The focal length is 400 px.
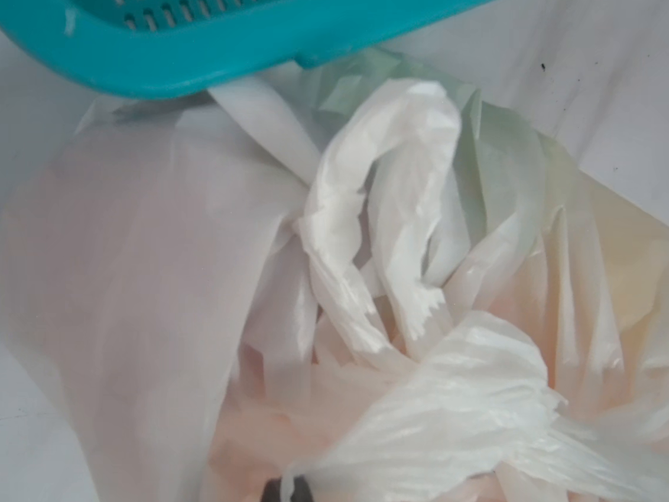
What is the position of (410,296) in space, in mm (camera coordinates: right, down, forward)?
(19, 11, 105)

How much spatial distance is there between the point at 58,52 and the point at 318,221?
0.209ft

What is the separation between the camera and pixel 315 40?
0.104 m

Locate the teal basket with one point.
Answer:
[192,57]

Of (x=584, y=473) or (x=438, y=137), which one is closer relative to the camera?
(x=438, y=137)

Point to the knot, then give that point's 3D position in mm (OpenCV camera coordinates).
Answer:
(461,426), at (32, 43, 106)

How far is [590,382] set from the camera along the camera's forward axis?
16.4 centimetres

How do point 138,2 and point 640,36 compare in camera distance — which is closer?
point 138,2

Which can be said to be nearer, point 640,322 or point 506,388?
point 506,388

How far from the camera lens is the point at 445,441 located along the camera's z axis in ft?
0.342

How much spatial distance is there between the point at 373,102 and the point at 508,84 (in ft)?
0.760

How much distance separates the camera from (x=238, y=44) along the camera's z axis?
0.095m

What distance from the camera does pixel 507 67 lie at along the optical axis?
0.287 metres

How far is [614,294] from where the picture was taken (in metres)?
0.182

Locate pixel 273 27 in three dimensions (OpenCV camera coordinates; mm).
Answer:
(-16, -51, 99)

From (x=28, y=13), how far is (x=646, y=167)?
0.405 metres

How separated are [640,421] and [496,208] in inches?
3.81

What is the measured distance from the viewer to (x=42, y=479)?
0.148 metres

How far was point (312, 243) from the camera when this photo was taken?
0.096 m
